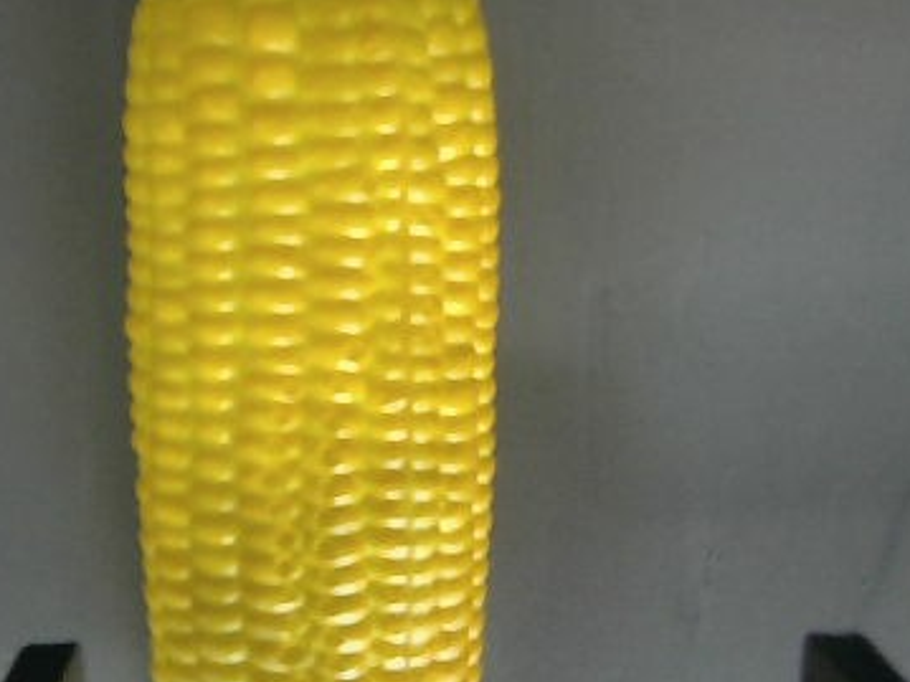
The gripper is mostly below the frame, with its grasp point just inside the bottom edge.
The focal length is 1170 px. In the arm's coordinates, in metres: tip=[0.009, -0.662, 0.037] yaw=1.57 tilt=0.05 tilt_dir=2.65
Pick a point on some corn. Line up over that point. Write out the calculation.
Corn: at (310, 87)
Where the gripper would land: (432, 665)
Offset right in the image ≈ -0.016 m
Offset up in the image ≈ 0.078 m
Image right, in the arm's axes = (cos(yaw), sin(yaw)) = (cos(1.57), sin(1.57)) = (0.001, 1.000)
Image up, in the arm's axes = (-sin(yaw), cos(yaw)) = (-1.000, 0.001)
Move = offset right × image right + offset up × image up = -0.016 × (0.001, 1.000) + 0.078 × (-1.000, 0.001) = (-0.078, -0.016) m
Goal = tip + move = (0.009, -0.662) + (-0.078, -0.016) = (-0.069, -0.678) m
Length of the move = √((-0.078)² + (-0.016)²) = 0.080 m
Lined up already (within 0.02 m)? 0.080 ≥ 0.02, so no
